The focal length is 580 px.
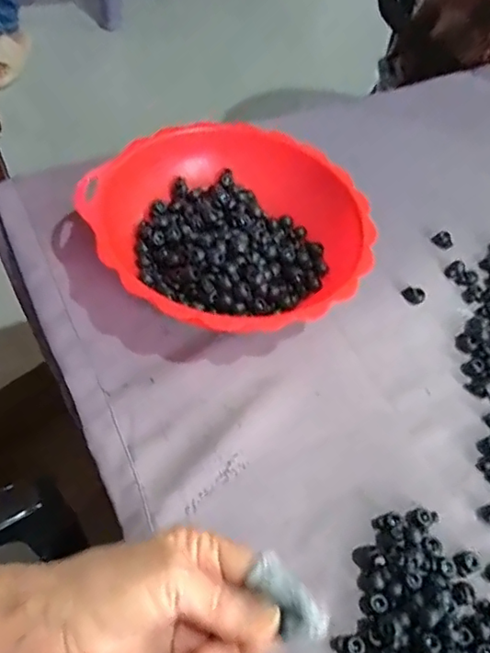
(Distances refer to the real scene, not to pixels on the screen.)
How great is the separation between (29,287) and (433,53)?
780 millimetres

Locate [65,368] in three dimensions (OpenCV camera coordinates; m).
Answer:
(-0.151, 0.037, 0.472)

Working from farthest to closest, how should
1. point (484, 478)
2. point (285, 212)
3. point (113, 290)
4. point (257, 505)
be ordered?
point (285, 212)
point (113, 290)
point (484, 478)
point (257, 505)

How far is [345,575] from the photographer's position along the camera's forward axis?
40.5 centimetres

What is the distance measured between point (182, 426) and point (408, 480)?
7.27 inches

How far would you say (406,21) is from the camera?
108.0 centimetres

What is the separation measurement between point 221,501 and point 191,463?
0.118 ft

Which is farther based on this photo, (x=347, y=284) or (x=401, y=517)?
(x=347, y=284)

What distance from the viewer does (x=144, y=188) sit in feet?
1.819

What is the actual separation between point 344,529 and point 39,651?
243 mm

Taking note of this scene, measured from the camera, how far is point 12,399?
0.805m

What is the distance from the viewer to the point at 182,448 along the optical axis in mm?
440

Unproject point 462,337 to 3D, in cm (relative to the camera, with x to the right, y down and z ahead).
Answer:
(20.0, 1.2, 55.4)

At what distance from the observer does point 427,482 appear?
46.5cm

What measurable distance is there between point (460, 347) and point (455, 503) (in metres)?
0.155

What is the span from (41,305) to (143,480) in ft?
0.618

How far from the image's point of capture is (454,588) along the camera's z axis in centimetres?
41.2

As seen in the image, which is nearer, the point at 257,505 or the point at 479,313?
the point at 257,505

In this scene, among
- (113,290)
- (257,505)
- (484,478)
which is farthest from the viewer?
(113,290)

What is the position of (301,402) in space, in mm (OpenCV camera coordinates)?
(46, 66, 488)

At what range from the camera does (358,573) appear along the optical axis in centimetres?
40.9

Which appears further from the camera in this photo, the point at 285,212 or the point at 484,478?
the point at 285,212

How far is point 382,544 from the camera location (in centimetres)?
42.4
